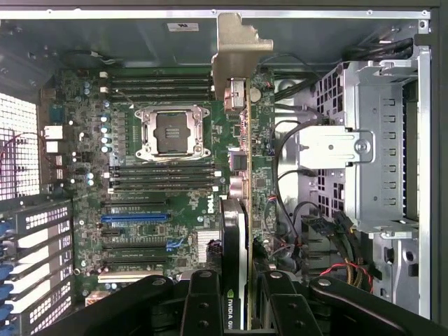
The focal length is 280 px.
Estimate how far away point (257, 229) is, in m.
0.391
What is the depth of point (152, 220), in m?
0.384
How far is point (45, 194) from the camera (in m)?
0.350
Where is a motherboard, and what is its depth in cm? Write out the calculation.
Position in the image: (152, 157)
Edges: (65, 185), (271, 178)
Span in the image = √((271 - 65)² + (185 - 178)²) = 206 px
Actual span ≈ 28.6 cm
Depth = focal length × actual span / span in the image = 280 × 28.6 / 206 = 38.9 cm
